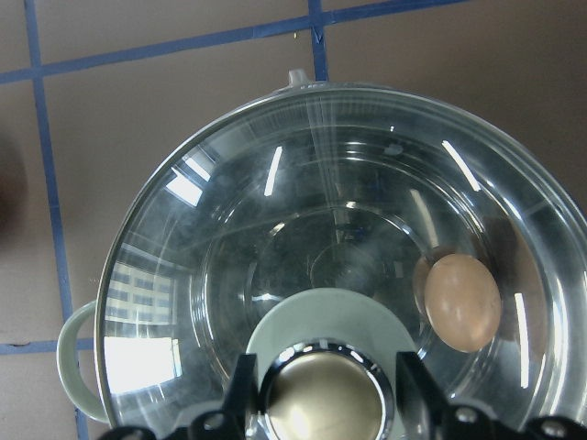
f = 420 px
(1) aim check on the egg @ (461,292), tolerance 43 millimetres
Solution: No.
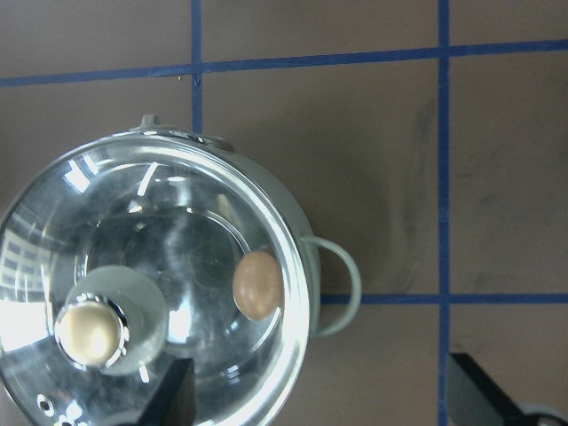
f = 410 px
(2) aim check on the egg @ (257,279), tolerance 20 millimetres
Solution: No.
